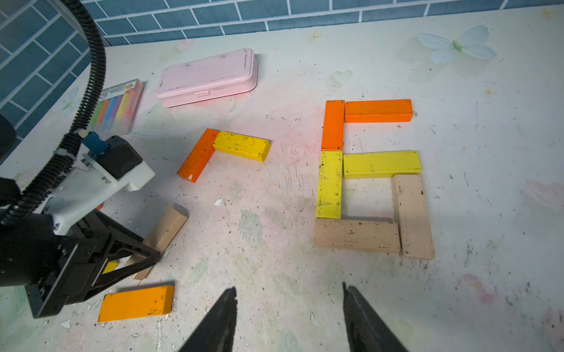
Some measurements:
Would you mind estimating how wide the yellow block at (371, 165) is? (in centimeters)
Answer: Close to 3 cm.
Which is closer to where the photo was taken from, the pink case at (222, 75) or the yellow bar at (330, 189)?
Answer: The yellow bar is closer.
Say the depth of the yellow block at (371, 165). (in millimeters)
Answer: Estimated at 252 mm.
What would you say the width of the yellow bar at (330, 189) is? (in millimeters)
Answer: Best guess: 29 mm.
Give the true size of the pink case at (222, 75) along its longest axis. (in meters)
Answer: It measures roughly 0.20 m.
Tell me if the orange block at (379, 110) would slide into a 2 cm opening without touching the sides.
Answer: nope
